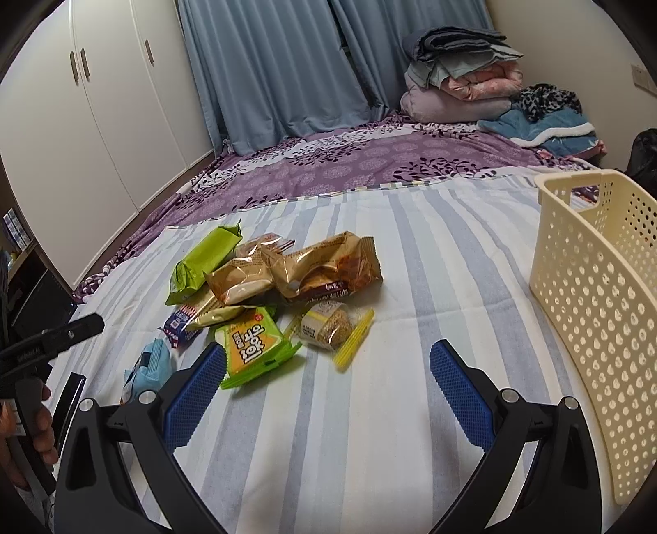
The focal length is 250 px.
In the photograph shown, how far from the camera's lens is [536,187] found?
470 mm

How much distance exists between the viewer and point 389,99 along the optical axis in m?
1.186

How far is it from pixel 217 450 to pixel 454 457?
0.178 metres

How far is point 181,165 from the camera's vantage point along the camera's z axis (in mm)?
1075

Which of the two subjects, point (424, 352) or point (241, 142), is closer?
point (424, 352)

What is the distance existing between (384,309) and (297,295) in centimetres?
8.1

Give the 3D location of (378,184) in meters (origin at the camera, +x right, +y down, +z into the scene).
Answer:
(0.135, -0.230, 0.636)

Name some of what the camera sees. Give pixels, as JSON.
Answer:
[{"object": "yellow-sealed clear pouch", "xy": [332, 326]}, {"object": "cream perforated basket", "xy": [596, 295]}]

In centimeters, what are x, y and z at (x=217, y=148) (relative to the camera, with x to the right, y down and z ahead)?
(-67.0, -73.8, 130.0)

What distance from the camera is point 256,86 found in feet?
3.600

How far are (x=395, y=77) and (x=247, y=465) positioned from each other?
1667mm

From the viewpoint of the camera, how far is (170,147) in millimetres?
980

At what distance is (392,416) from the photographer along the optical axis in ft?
0.492

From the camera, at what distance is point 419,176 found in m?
0.624

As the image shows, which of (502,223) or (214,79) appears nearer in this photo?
(502,223)

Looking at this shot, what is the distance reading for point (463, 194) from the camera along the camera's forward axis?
383 mm

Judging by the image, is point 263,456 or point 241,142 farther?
point 241,142

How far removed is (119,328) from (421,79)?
1.456 meters
